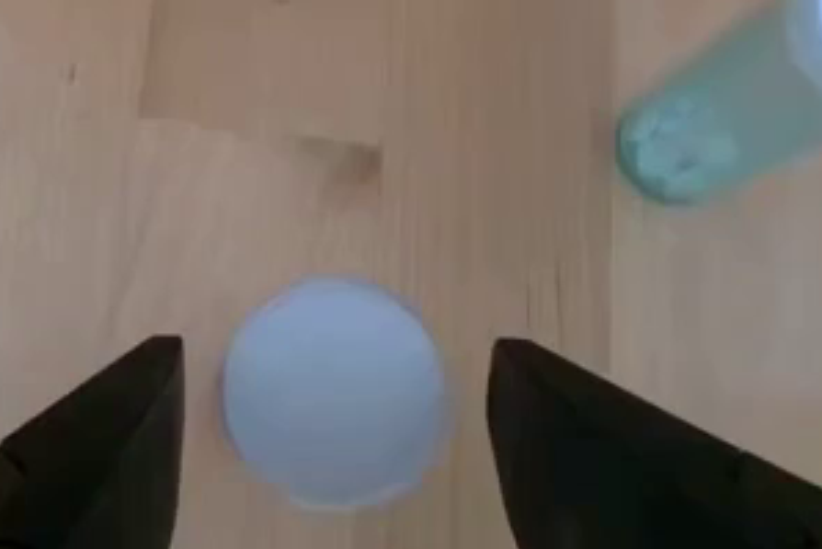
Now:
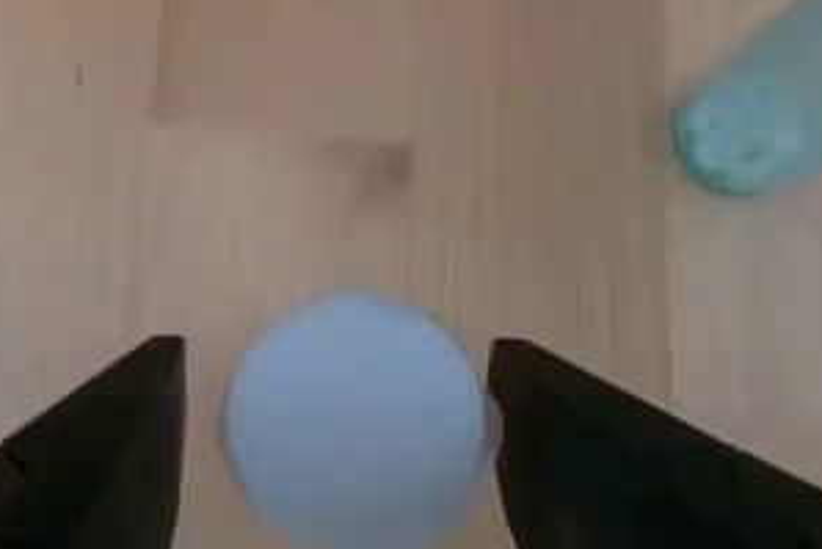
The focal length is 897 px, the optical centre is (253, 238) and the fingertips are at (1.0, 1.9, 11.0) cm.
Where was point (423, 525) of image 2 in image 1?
[389, 493]
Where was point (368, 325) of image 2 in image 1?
[347, 309]
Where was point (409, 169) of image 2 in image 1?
[378, 167]
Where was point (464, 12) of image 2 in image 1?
[431, 23]
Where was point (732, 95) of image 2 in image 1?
[670, 110]
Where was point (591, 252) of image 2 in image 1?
[542, 249]
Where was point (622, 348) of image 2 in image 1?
[567, 338]
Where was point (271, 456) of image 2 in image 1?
[263, 432]
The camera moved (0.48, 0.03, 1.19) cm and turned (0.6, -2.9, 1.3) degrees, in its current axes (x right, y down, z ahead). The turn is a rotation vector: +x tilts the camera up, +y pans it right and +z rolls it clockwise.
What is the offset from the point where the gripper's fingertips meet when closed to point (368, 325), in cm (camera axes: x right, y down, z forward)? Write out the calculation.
In image 1: (347, 309)
Lens distortion: small
Corrected for the turn = (347, 309) rotated by (-0.6, 2.9, -1.3) degrees = (395, 316)
Parallax in x = 395 − 368 = 27 px
Pixels from centre = 395 − 253 = 142 px
Depth = (focal length × move right − pixels from centre × move ahead) ÷ parallax = (897 × 0.48 − 142 × 1.19) ÷ 27 = (430.56 − 168.98) ÷ 27 = 261.58 ÷ 27 = 9.7 cm
Right of the camera = (x − centre x) × depth ÷ focal length = (368 − 253) × 9.7 ÷ 897 = 1.2 cm
Down from the camera = (y − centre y) × depth ÷ focal length = (325 − 238) × 9.7 ÷ 897 = 0.9 cm
From the fingertips = (right, down, depth) − fingertips = (1.2, 0.9, 9.7) − (1.0, 1.9, 11.0) = (0.2, -1.0, -1.3) cm
Between the fingers? maybe
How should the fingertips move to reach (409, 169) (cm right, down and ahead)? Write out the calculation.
In image 1: (378, 167)
Lens distortion: small
Corrected for the turn = (378, 167) rotated by (-0.6, 2.9, -1.3) degrees = (423, 173)
Parallax in x = 423 − 409 = 14 px
Pixels from centre = 423 − 253 = 170 px
Depth = (focal length × move right − pixels from centre × move ahead) ÷ parallax = (897 × 0.48 − 170 × 1.19) ÷ 14 = (430.56 − 202.3) ÷ 14 = 228.26 ÷ 14 = 16.3 cm
Right of the camera = (x − centre x) × depth ÷ focal length = (409 − 253) × 16.3 ÷ 897 = 2.8 cm
Down from the camera = (y − centre y) × depth ÷ focal length = (169 − 238) × 16.3 ÷ 897 = -1.3 cm
From the fingertips = (right, down, depth) − fingertips = (2.8, -1.3, 16.3) − (1.0, 1.9, 11.0) = (1.8, -3.2, 5.3) cm
Between the fingers? no
